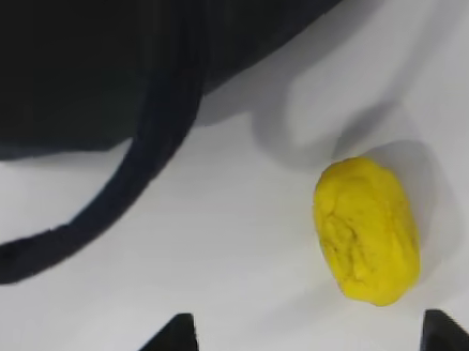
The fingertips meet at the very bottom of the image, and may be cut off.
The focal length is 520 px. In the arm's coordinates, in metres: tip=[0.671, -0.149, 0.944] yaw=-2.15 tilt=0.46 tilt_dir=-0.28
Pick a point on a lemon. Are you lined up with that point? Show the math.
Lemon: at (368, 229)
Where the gripper would land: (337, 294)
Error right in the picture ~ 0.015 m
Error up in the picture ~ 0.030 m
Picture right, in the arm's axes = (cos(yaw), sin(yaw)) = (cos(-2.15), sin(-2.15)) = (-0.547, -0.837)
Picture up, in the arm's axes = (-sin(yaw), cos(yaw)) = (0.837, -0.547)
Move = error right * picture right + error up * picture up = 0.015 * (-0.547, -0.837) + 0.030 * (0.837, -0.547) = (0.017, -0.029) m
Target = tip + move = (0.671, -0.149) + (0.017, -0.029) = (0.688, -0.178) m
Length of the move = sqrt(0.017**2 + (-0.029)**2) = 0.034 m
Lined up (within 0.02 m)? 0.034 >= 0.02, so no
